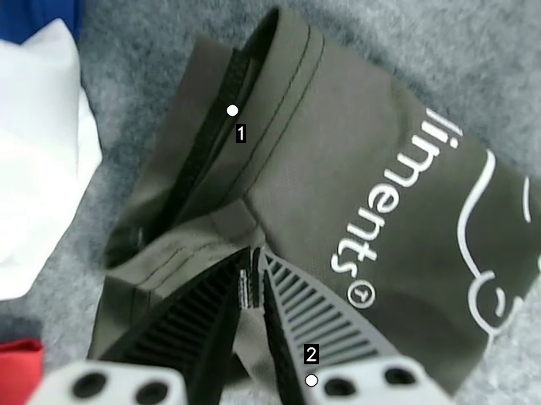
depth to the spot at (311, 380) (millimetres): 74
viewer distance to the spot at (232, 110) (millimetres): 153
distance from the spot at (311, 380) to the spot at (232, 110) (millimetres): 109
